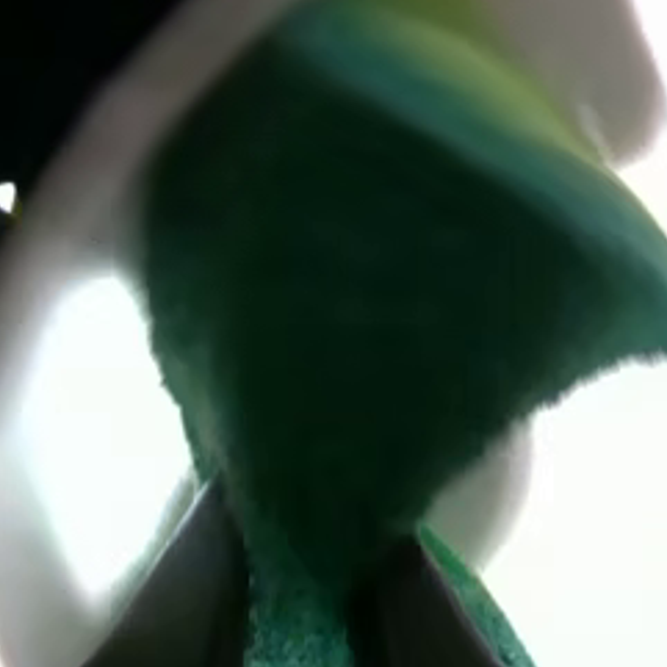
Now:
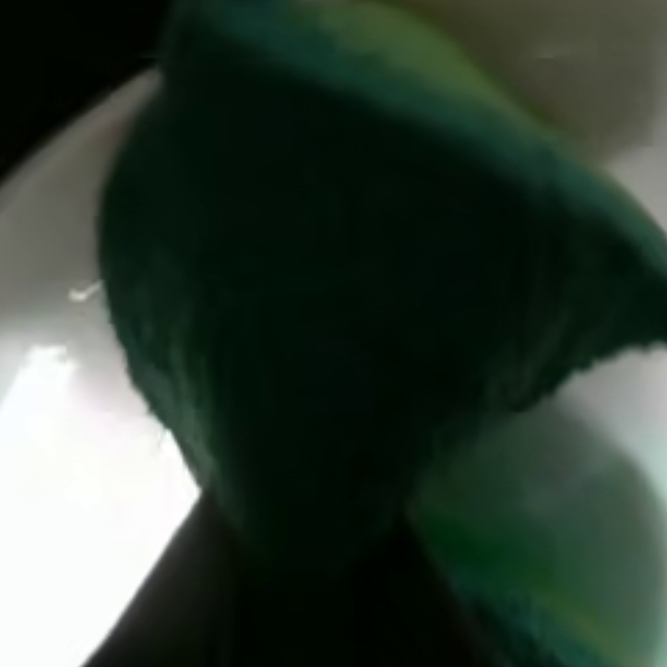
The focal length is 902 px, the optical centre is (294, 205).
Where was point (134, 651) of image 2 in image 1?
on the gripper
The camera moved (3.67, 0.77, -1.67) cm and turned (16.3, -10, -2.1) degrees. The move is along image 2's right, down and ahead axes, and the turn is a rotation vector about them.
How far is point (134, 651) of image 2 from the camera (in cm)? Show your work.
Match in image 1: it moves with the camera, so can't triangulate
Depth ≈ 6.5 cm
